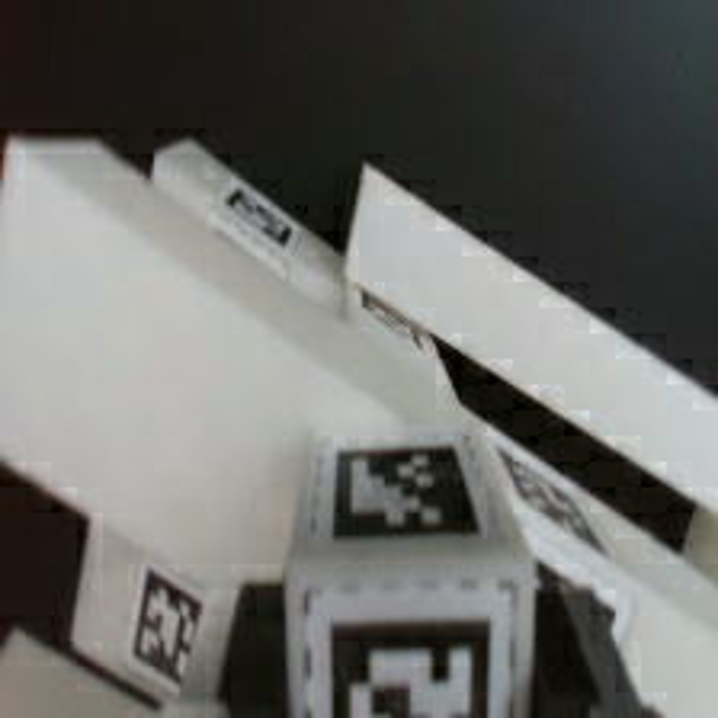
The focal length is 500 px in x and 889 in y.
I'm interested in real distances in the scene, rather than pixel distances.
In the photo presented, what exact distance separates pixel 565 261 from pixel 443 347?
1.91 inches

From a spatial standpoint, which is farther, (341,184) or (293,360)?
(341,184)

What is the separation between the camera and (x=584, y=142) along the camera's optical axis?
18.5 centimetres

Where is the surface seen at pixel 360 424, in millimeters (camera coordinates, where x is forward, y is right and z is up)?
(94, -1, -7)

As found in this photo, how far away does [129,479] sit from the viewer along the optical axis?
93 mm

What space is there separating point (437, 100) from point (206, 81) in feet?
0.269

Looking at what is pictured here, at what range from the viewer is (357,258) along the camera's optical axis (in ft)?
0.514

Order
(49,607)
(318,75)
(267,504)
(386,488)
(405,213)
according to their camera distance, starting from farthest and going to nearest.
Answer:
(49,607) → (318,75) → (405,213) → (267,504) → (386,488)

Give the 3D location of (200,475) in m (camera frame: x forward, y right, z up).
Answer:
(0.094, -0.030, -0.013)

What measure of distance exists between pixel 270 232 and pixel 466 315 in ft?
0.208

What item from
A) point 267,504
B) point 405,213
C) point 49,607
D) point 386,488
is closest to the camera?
point 386,488

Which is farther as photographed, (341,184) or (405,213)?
(341,184)

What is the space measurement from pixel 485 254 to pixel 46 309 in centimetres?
11.7

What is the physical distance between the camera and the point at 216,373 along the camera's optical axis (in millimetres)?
91

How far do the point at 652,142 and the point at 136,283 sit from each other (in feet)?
0.583

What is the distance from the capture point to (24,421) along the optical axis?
9.1 cm

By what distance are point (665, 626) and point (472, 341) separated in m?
0.072

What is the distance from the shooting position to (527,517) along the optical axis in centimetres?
8.9

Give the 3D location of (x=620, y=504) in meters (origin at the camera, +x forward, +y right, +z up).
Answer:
(0.200, 0.101, -0.034)

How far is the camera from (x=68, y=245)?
0.288 feet

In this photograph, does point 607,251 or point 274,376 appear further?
point 607,251

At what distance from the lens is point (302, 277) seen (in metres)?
0.153

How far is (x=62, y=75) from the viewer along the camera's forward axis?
0.178m
